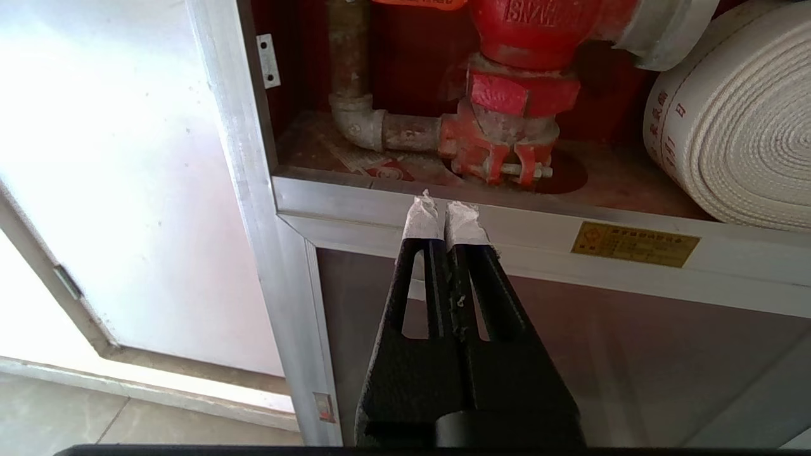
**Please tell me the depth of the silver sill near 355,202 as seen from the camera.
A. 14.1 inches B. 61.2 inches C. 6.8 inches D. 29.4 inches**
A.

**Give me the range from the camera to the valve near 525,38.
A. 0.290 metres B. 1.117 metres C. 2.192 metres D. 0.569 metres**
A.

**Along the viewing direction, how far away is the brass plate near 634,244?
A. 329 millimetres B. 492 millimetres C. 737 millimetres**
A.

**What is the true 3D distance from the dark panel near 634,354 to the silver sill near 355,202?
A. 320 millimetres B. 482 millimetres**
A.

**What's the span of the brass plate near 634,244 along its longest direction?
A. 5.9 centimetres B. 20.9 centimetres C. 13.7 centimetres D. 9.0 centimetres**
D.

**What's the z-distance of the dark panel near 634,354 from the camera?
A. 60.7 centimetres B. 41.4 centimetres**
B.

